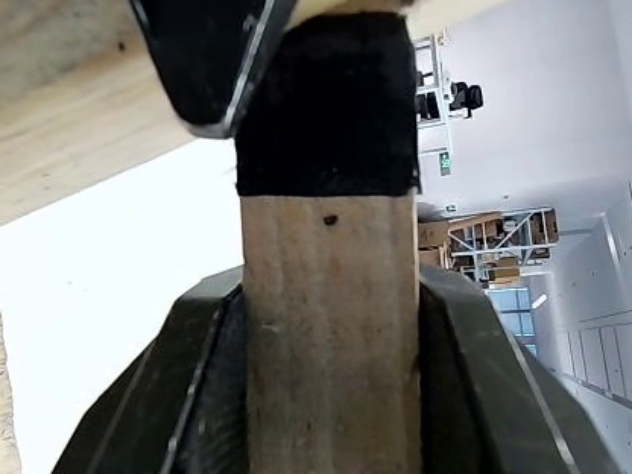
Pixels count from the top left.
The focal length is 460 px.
the short crossbar at column 322, row 357 z distance from camera (centimeters): 7.5
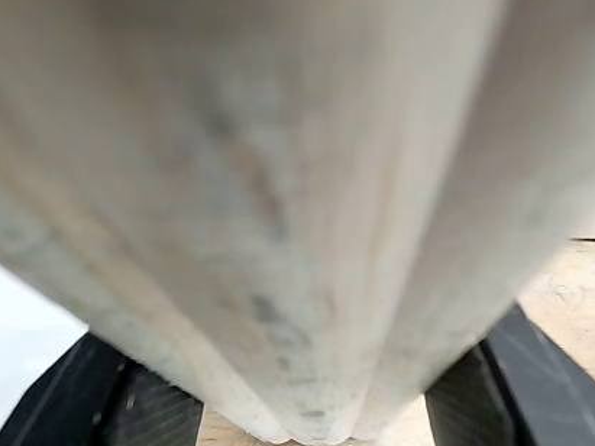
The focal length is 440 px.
point column 559, row 191 z distance from camera (centimeters): 4.0
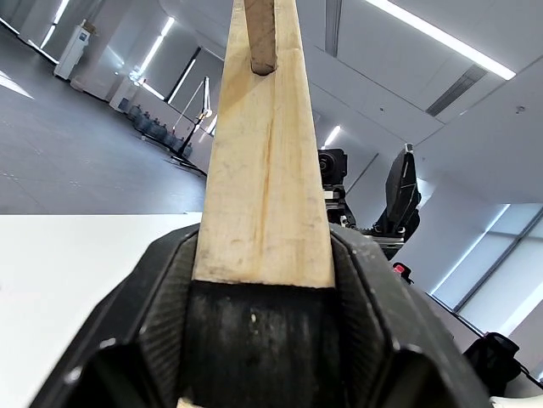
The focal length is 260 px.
the wooden leg at column 262, row 169 z distance from camera (centimeters): 8.9
